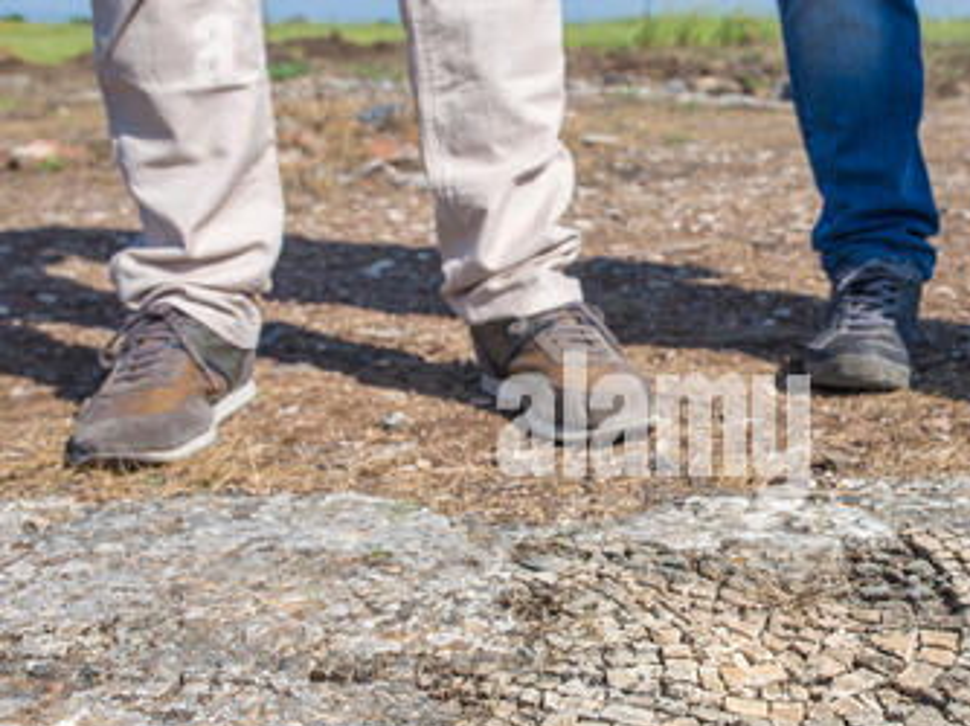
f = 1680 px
the shoe sole at [187, 445] distance from lens:
1.82 meters
